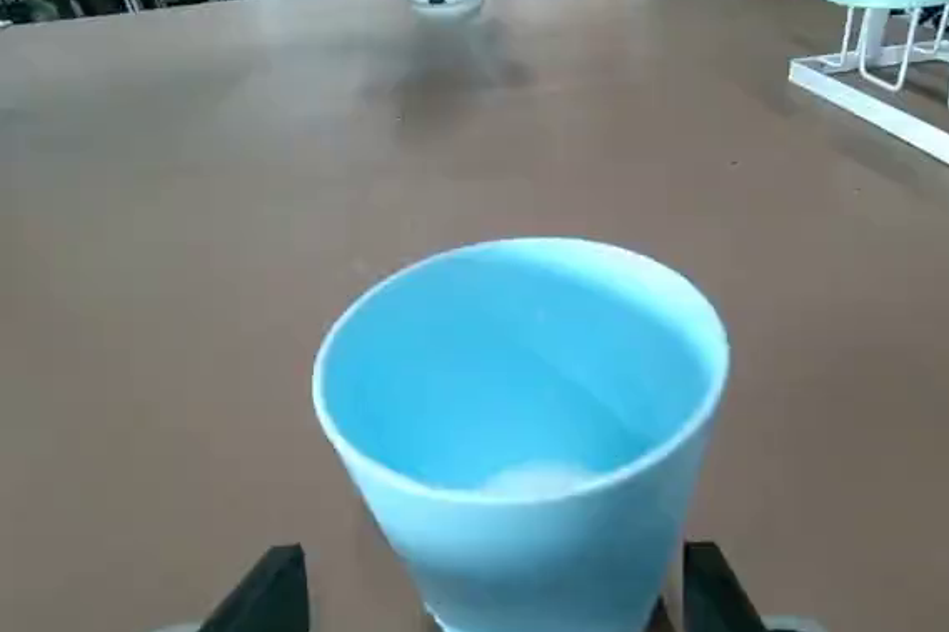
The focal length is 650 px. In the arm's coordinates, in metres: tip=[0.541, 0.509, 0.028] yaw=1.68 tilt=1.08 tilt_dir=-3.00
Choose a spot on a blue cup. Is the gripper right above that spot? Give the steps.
Blue cup: at (526, 456)
Where the gripper would land: (509, 606)
Offset right in the image: about 0.006 m
Offset up in the image: about 0.029 m
Image right, in the arm's axes = (cos(yaw), sin(yaw)) = (cos(1.68), sin(1.68)) = (-0.109, 0.994)
Image up, in the arm's axes = (-sin(yaw), cos(yaw)) = (-0.994, -0.109)
Move = offset right * image right + offset up * image up = 0.006 * (-0.109, 0.994) + 0.029 * (-0.994, -0.109) = (-0.029, 0.003) m
Goal = tip + move = (0.541, 0.509) + (-0.029, 0.003) = (0.512, 0.512) m
Length of the move = sqrt((-0.029)^2 + 0.003^2) = 0.029 m
Lined up (within 0.02 m)? 0.029 >= 0.02, so no
